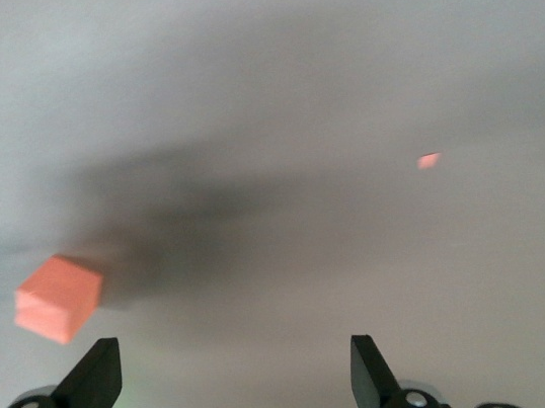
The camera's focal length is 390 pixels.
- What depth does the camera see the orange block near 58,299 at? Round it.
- 0.39 m
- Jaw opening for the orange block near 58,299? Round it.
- 0.07 m
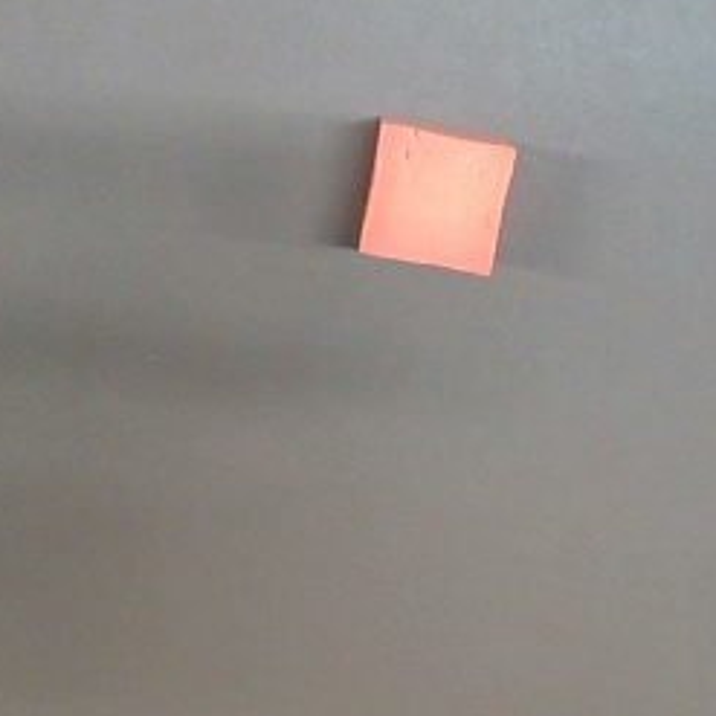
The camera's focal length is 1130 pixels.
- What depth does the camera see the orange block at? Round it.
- 0.51 m
